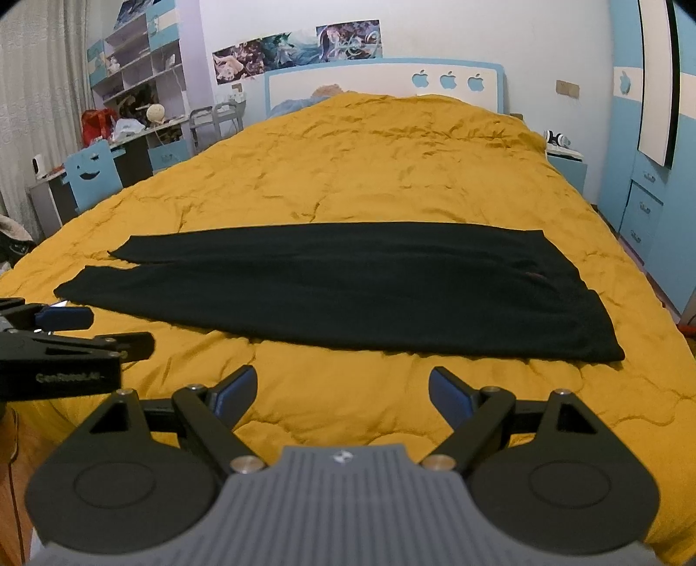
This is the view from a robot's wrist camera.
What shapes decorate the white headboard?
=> Three blue apple shapes
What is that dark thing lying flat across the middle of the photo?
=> It's a pair of black pants.
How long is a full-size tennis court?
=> A tennis court is about 23.8 metres (78 feet) long.
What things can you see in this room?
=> I can see a bed with a yellow quilt, black pants, a desk with shelves, a blue chair, posters on the wall, a bedside table and a blue and white wardrobe, with a gripper in front.
At what distance from the camera does point column 490, row 315 appear? Give it in cm. No need to be exact. Write numbers in words.
=> Thirty-four centimetres
